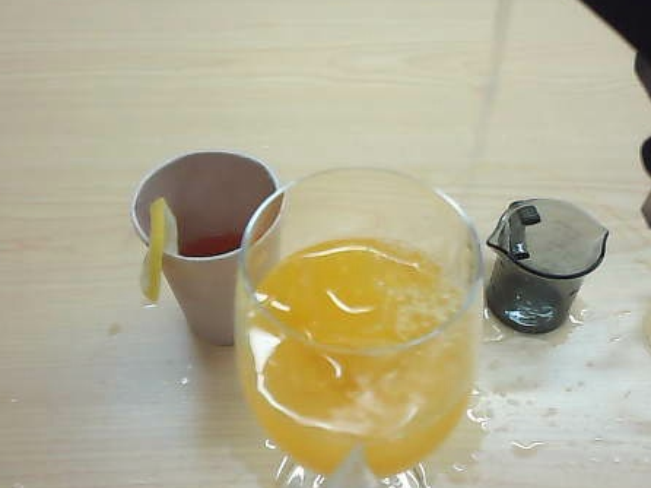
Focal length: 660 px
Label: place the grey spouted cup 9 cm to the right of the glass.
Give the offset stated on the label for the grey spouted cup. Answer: 9 cm
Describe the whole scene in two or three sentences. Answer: A clear glass holding orange liquid stands in front on a pale wooden surface, with a light-coloured cup of red liquid behind it to the left and a small smoky-grey spouted cup to the right. A yellow slice hangs on the rim of the left cup. Drops of liquid are spilled on the surface, and part of a black object shows at the upper right edge.
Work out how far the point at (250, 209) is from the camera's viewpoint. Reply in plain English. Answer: Roughly 376 millimeters.
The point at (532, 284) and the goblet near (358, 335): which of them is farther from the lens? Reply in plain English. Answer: The point at (532, 284) is further away.
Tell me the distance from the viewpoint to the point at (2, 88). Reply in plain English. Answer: Close to 546 millimeters.
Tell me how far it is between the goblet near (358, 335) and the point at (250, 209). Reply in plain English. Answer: Roughly 194 millimeters.
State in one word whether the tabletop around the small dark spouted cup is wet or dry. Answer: Wet
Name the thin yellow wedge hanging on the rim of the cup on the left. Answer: A lemon slice
